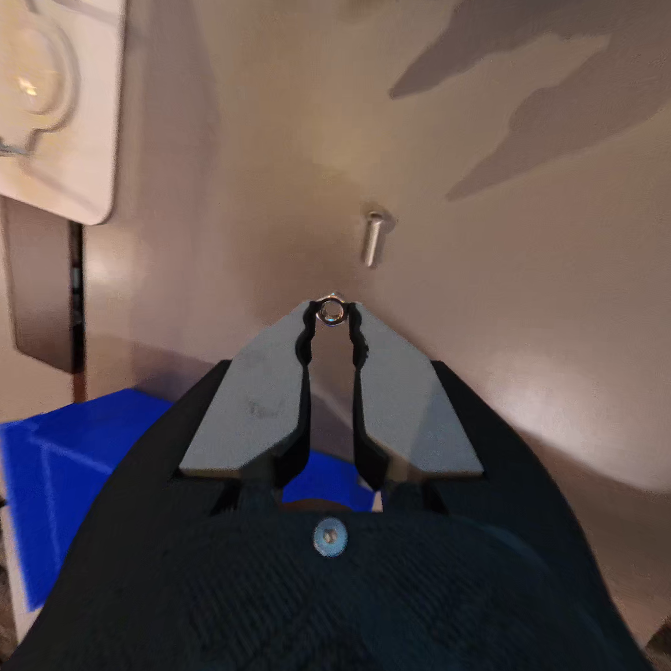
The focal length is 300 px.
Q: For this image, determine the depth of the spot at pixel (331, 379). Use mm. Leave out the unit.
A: 259
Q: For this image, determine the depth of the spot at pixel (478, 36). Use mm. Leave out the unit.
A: 179
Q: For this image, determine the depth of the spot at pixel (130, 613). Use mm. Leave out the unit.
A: 42
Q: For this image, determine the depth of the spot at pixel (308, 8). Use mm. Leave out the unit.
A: 199
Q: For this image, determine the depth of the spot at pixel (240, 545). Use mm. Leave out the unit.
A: 49
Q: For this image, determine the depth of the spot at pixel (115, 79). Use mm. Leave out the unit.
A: 243
